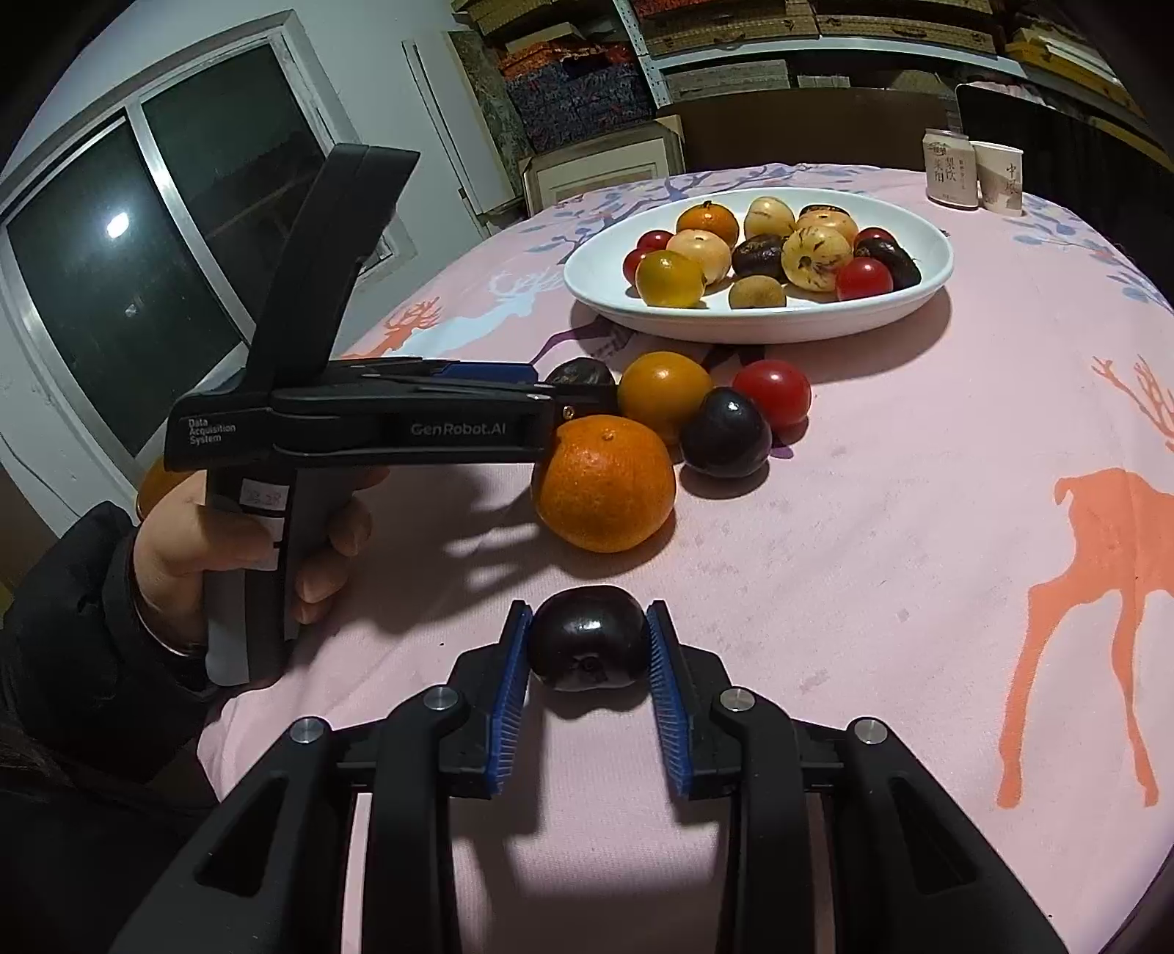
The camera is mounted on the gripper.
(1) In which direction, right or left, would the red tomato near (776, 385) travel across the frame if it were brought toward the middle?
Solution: Left
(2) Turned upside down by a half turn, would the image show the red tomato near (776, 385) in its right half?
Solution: No
